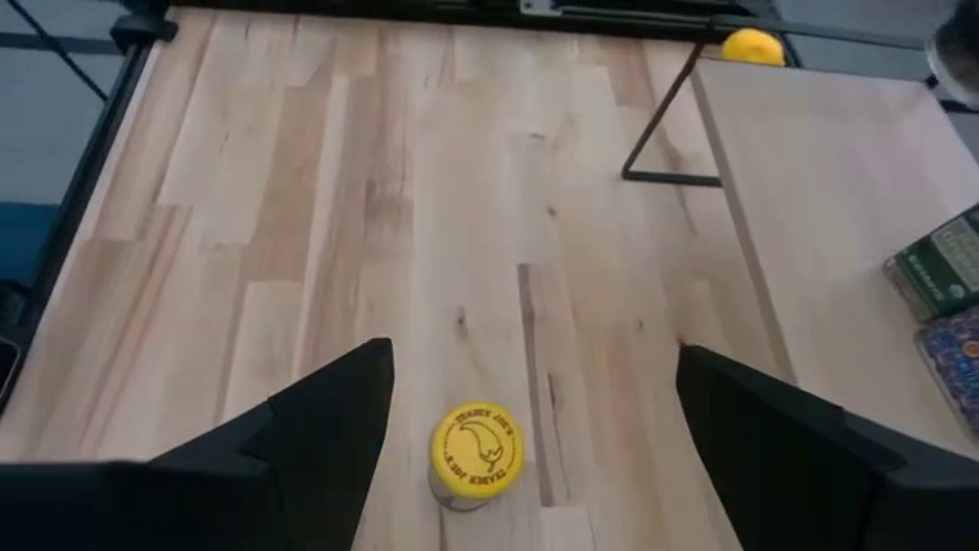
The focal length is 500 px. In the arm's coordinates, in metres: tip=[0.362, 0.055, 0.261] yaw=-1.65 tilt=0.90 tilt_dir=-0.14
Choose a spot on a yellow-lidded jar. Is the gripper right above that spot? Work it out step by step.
Yellow-lidded jar: at (478, 441)
Going straight down, the gripper lands at: (485, 480)
Gap right in the image ≈ -0.004 m
Gap up in the image ≈ 0.019 m
Image right, in the arm's axes = (cos(yaw), sin(yaw)) = (cos(-1.65), sin(-1.65)) = (-0.079, -0.997)
Image up, in the arm's axes = (-sin(yaw), cos(yaw)) = (0.997, -0.079)
Move = gap right × image right + gap up × image up = -0.004 × (-0.079, -0.997) + 0.019 × (0.997, -0.079) = (0.019, 0.002) m
New position = tip + move = (0.362, 0.055) + (0.019, 0.002) = (0.381, 0.057) m
Length of the move = √(0.019² + 0.002²) = 0.019 m
Lined up (within 0.02 m)? 0.019 < 0.02, so yes
